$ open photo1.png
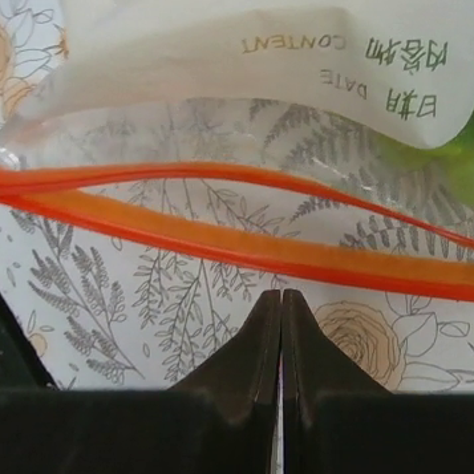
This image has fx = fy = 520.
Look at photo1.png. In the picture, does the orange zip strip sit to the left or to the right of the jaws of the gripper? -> left
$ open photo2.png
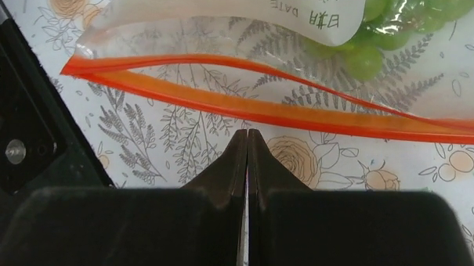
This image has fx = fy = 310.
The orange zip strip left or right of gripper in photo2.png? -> left
